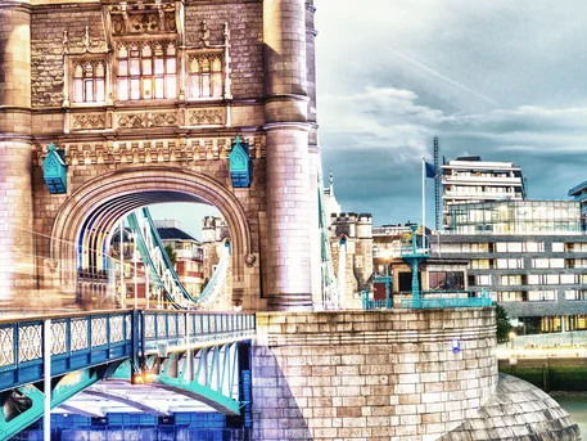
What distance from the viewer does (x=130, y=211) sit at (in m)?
43.4

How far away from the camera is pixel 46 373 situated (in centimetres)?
1543

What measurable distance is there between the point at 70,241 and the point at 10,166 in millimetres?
3230

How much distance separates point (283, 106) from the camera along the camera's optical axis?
37.7 meters

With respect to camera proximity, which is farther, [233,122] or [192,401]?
[233,122]

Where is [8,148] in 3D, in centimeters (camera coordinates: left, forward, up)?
(971, 3800, 245)

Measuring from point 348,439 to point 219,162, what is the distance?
418 inches

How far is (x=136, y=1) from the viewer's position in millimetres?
38649

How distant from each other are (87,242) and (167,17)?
8649 mm

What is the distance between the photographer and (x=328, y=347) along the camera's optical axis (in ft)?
112

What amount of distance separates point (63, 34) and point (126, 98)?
3.18 meters

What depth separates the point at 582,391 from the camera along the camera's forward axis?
235 ft

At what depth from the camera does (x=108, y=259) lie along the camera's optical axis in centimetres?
4393

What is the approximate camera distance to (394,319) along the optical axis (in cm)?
3473

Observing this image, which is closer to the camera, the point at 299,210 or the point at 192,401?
the point at 192,401

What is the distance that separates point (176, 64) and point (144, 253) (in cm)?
823

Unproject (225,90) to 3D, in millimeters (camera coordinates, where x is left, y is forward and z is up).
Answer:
(2334, 38398, 4447)

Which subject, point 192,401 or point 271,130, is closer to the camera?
point 192,401

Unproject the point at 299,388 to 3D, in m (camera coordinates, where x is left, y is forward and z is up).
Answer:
(-0.19, 33.95, -5.09)

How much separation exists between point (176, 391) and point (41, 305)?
13832 millimetres

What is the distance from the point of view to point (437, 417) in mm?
34658
